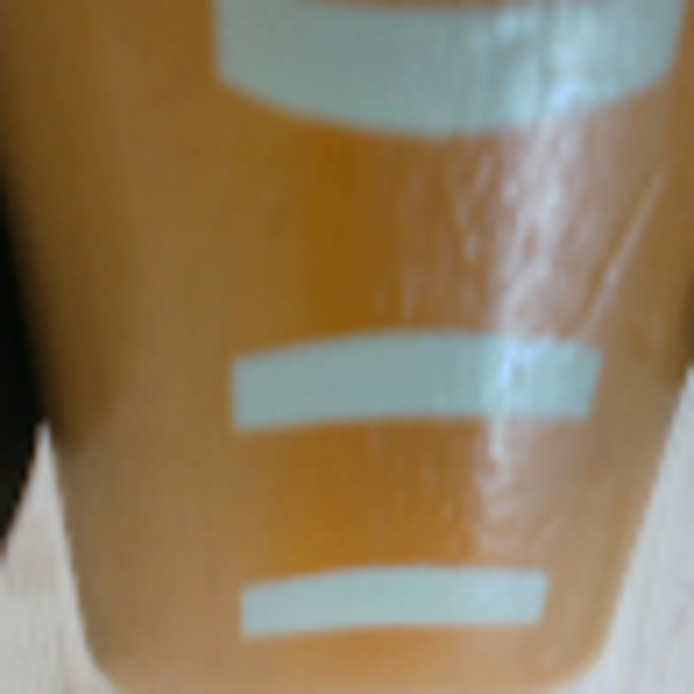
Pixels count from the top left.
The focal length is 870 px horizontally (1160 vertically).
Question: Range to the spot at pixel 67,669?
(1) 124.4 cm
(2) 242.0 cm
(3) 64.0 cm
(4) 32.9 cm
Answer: (4)

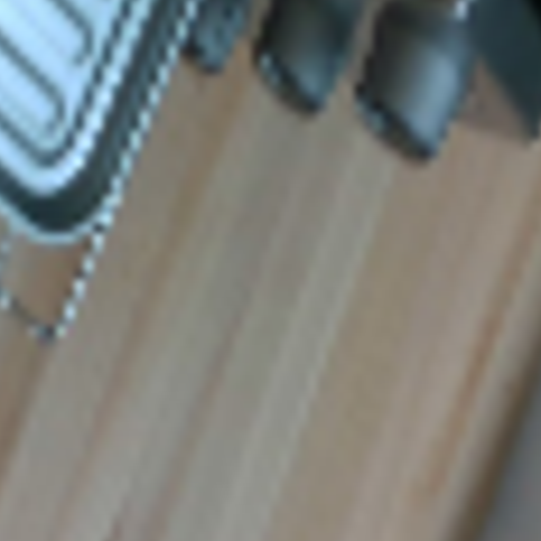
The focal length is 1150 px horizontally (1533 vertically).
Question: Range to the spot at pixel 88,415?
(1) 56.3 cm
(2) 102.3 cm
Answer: (1)

